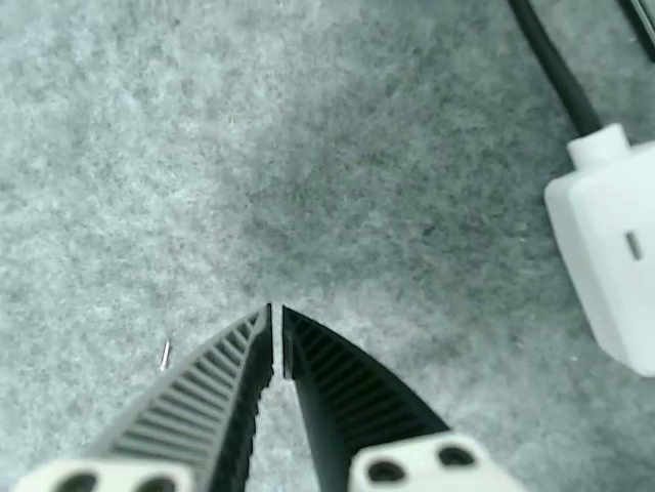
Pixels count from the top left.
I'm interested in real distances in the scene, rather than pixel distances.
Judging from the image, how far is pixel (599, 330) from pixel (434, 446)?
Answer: Pixel (599, 330) and pixel (434, 446) are 6.2 centimeters apart.
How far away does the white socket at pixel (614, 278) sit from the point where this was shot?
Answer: The camera sees the white socket at pixel (614, 278) at a depth of 9.8 centimeters.
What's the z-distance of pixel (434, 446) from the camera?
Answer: Pixel (434, 446) sits 7.3 centimeters from the camera.
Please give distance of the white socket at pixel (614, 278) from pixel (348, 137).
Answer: Straight-line distance, the white socket at pixel (614, 278) to pixel (348, 137): 6.6 centimeters.
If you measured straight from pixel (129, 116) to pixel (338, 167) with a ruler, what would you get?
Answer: The 3D distance between pixel (129, 116) and pixel (338, 167) comes to 5.6 centimeters.
